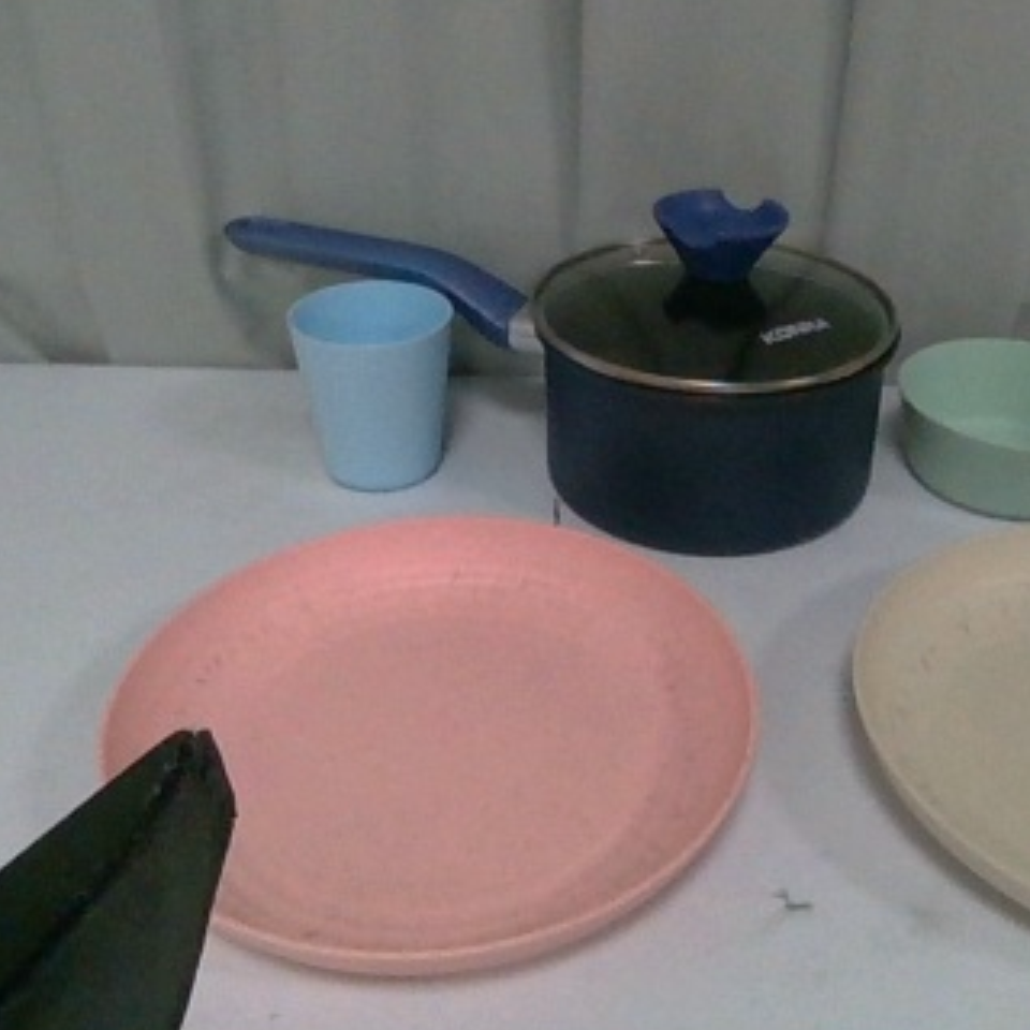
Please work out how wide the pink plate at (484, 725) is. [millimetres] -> Roughly 224 millimetres
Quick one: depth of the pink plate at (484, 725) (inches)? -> Roughly 18.9 inches
